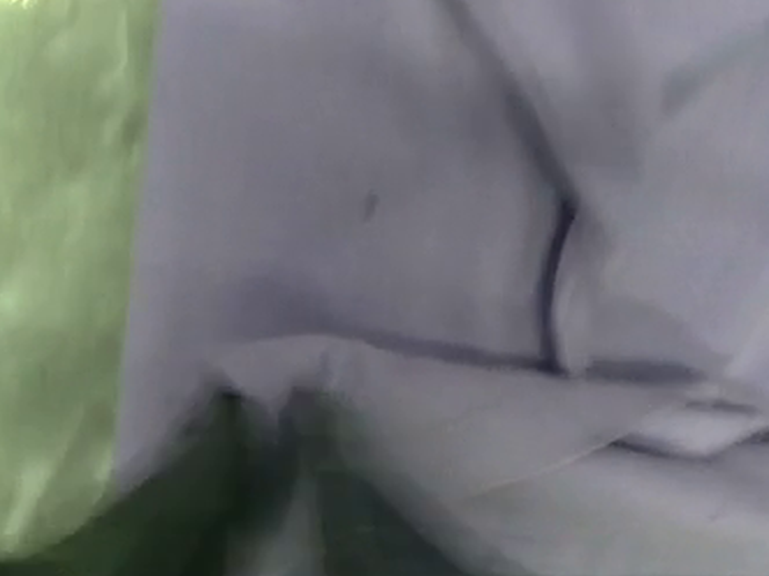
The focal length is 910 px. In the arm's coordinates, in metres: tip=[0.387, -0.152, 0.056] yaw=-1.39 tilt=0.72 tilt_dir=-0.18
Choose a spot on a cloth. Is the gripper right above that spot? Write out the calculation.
Cloth: at (605, 121)
Where the gripper would land: (227, 344)
Offset right in the picture ≈ 0.069 m
Offset up in the picture ≈ 0.046 m
Picture right, in the arm's axes = (cos(yaw), sin(yaw)) = (cos(-1.39), sin(-1.39)) = (0.180, -0.984)
Picture up, in the arm's axes = (-sin(yaw), cos(yaw)) = (0.984, 0.180)
Move = offset right · picture right + offset up · picture up = 0.069 · (0.180, -0.984) + 0.046 · (0.984, 0.180) = (0.058, -0.060) m
Target = tip + move = (0.387, -0.152) + (0.058, -0.060) = (0.445, -0.212) m
Distance to move = √(0.058² + (-0.060)²) = 0.083 m
Lined up (within 0.02 m)? 0.083 ≥ 0.02, so no
